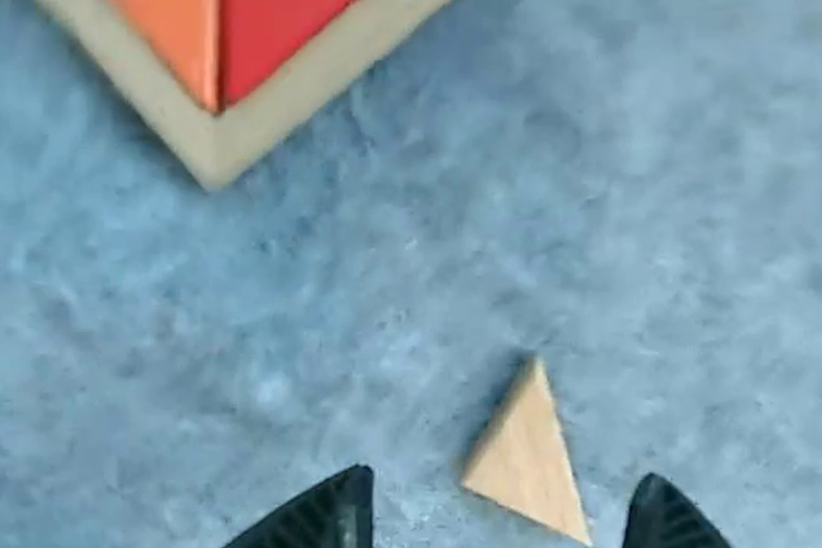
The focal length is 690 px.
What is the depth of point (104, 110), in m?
0.133
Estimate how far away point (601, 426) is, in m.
0.157
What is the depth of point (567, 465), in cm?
15.2
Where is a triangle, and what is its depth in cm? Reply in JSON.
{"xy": [530, 457], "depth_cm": 15.1}
